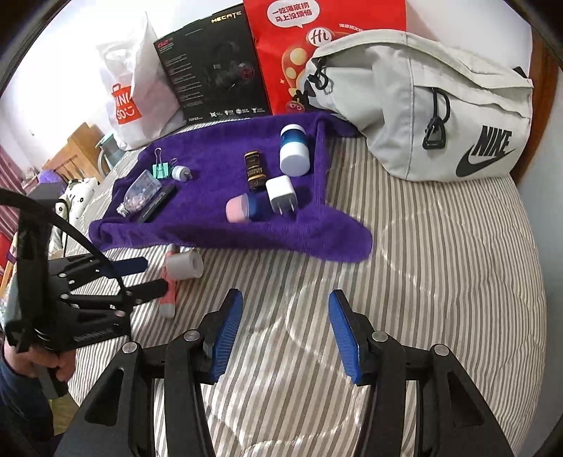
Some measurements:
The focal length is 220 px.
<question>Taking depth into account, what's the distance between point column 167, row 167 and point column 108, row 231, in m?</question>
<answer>0.141 meters</answer>
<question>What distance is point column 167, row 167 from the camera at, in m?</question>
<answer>0.304 meters</answer>
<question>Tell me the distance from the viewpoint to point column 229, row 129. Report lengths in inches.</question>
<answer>12.3 inches</answer>
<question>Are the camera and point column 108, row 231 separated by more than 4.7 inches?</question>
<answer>yes</answer>
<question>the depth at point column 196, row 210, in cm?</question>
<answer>25.9 centimeters</answer>
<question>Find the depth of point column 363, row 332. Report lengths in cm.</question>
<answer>7.9 centimeters</answer>
